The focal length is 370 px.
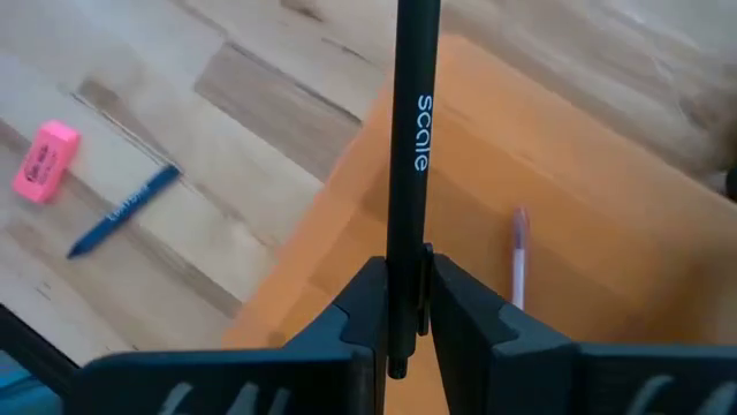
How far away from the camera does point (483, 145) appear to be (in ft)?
0.725

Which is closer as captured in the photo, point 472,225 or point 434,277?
point 434,277

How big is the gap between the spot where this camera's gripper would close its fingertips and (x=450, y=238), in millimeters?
116

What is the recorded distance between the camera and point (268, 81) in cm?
23.2

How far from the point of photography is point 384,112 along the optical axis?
226 millimetres

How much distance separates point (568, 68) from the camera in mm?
219

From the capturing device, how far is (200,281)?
0.230m

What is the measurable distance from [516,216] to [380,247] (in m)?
0.080

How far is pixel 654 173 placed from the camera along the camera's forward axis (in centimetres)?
21.3

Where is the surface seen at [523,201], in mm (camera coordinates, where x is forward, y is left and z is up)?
(218, -86, 5)

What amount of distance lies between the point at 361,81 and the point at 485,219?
0.366 feet

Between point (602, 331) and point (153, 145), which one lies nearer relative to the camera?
point (602, 331)

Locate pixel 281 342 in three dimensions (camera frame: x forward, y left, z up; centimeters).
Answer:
(22.4, 5.7, -8.0)

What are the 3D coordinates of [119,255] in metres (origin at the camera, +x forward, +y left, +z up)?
(0.234, 0.162, -0.029)

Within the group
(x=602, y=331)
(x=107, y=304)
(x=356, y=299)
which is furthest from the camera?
(x=107, y=304)

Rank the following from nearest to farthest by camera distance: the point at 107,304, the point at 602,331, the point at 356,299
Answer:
the point at 356,299, the point at 602,331, the point at 107,304

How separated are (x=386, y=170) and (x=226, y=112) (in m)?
0.107

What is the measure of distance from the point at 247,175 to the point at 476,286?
182 millimetres

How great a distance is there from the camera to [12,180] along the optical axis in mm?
241

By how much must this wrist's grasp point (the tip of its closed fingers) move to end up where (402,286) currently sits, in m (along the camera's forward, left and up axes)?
(-0.010, 0.004, -0.002)

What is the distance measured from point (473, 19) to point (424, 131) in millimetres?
173

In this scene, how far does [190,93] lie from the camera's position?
0.235 metres

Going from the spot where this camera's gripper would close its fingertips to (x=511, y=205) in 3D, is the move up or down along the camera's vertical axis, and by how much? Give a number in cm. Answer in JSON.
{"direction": "up", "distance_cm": 2.1}

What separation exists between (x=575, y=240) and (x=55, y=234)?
1.053ft

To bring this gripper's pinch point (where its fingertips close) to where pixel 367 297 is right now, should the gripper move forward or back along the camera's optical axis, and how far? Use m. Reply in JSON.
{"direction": "back", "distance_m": 0.032}

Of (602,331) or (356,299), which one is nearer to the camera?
(356,299)

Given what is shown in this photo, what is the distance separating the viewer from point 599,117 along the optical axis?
217 millimetres
